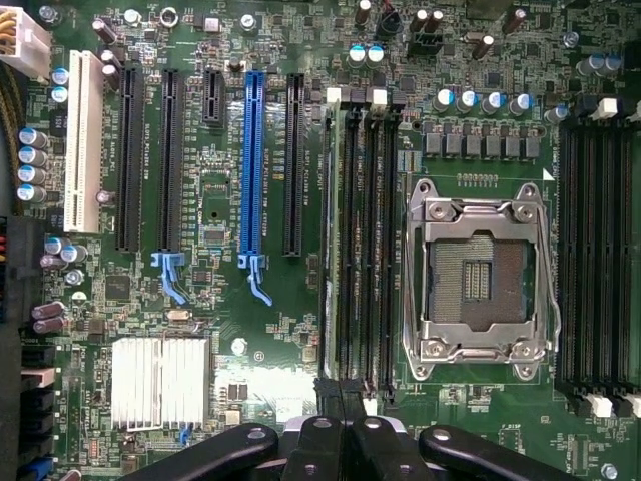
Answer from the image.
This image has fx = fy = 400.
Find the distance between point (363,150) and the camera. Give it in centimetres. 20.6 cm.
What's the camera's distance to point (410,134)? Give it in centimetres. 20.8 cm.
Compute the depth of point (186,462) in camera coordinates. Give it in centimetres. 8.1 cm.
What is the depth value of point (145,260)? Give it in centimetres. 20.2 cm.
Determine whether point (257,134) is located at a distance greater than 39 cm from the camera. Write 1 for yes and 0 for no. 0
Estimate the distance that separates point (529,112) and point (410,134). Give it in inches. 2.6 in.
